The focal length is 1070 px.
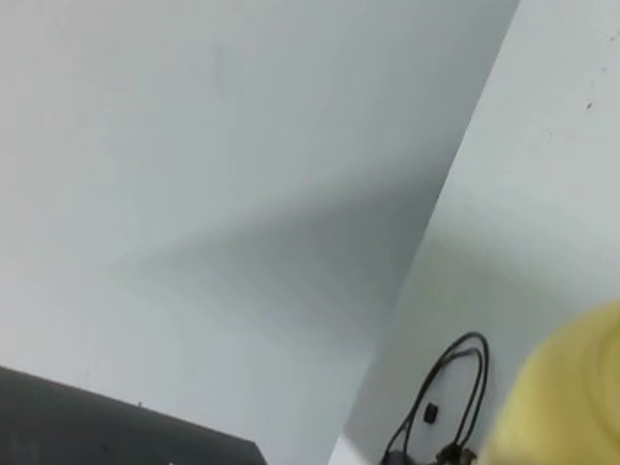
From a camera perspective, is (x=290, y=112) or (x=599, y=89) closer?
(x=599, y=89)

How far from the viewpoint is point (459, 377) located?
38.76 inches

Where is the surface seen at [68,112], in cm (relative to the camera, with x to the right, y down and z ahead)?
(-24.3, -12.0, 109.0)

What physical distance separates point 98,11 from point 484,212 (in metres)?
0.428

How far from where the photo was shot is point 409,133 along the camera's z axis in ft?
3.899

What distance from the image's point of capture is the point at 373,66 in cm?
116.0

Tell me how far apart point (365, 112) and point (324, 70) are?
0.066 m

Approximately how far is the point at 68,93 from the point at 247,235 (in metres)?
0.240

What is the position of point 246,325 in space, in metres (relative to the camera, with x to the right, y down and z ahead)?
(-0.072, 0.105, 1.194)

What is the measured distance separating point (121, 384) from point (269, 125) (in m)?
0.326

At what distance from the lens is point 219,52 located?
1114 millimetres

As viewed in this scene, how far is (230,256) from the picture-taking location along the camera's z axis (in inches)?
46.06

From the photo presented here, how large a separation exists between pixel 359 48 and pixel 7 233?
1.360 feet

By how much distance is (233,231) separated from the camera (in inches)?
45.85

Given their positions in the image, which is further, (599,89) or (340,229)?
(340,229)

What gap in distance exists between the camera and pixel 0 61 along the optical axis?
1062mm

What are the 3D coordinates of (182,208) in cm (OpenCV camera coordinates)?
(-13.6, -2.5, 114.3)

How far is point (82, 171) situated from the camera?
110.7cm

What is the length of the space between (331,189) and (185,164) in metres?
0.163

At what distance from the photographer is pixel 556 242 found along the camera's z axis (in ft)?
2.915
